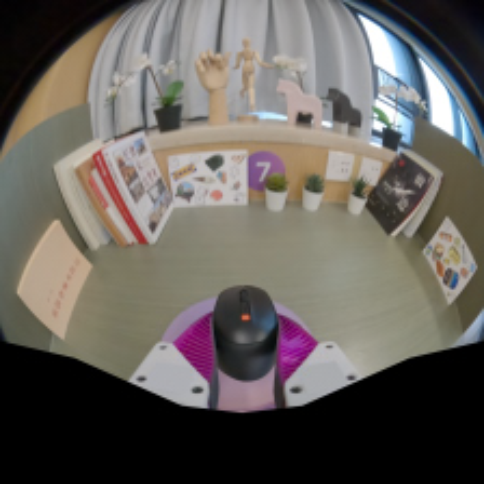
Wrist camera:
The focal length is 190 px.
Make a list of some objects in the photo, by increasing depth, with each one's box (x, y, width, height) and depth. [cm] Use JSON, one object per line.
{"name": "book", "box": [93, 149, 54, 95], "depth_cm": 25.8}
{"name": "book", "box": [89, 169, 47, 75], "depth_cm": 29.2}
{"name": "book", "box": [99, 132, 74, 112], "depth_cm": 33.5}
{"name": "pink horse figurine", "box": [277, 78, 45, 52], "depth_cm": 41.5}
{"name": "small potted succulent", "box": [348, 177, 21, 39], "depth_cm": 45.4}
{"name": "small potted succulent", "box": [266, 173, 21, 39], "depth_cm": 45.7}
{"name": "small potted succulent", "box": [302, 173, 22, 39], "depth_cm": 46.8}
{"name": "sticker sheet", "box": [169, 151, 79, 56], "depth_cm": 48.1}

